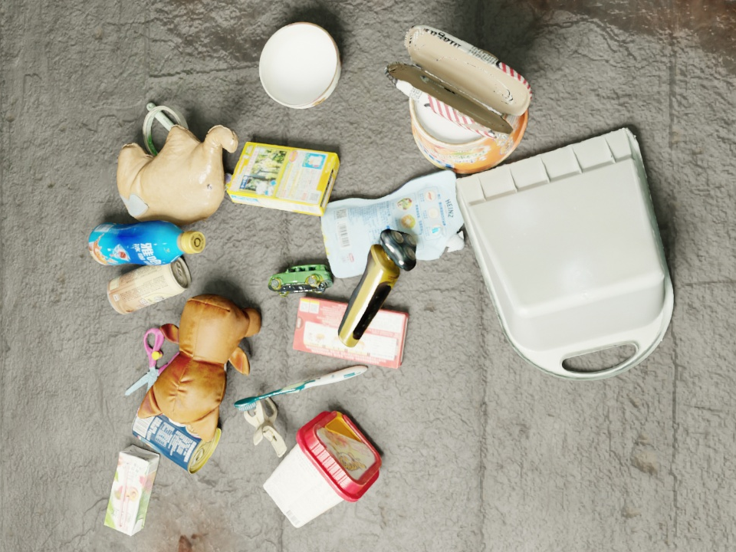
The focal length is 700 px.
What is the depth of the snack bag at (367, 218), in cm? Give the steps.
Edge pixels: (323, 241), (460, 211)
Actual size ≈ 18.9 cm
Size in pixels = √((460 − 323)² + (241 − 211)²) = 140 px
Distance from the camera = focal length × actual size / size in pixels = 700 × 18.9 / 140 = 94.5 cm
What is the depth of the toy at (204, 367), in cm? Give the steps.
Edge pixels: (223, 297), (178, 423)
Actual size ≈ 19.0 cm
Size in pixels = √((223 − 178)² + (423 − 297)²) = 134 px
Distance from the camera = focal length × actual size / size in pixels = 700 × 19.0 / 134 = 99.3 cm
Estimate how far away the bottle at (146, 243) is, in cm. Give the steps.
Edge pixels: (88, 243), (206, 243)
Actual size ≈ 17.0 cm
Size in pixels = 206 − 88 = 118 px
Distance from the camera = focal length × actual size / size in pixels = 700 × 17.0 / 118 = 100.8 cm
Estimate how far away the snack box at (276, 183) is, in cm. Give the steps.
Edge pixels: (233, 169), (333, 185)
Actual size ≈ 14.0 cm
Size in pixels = √((333 − 233)² + (185 − 169)²) = 101 px
Distance from the camera = focal length × actual size / size in pixels = 700 × 14.0 / 101 = 97.0 cm
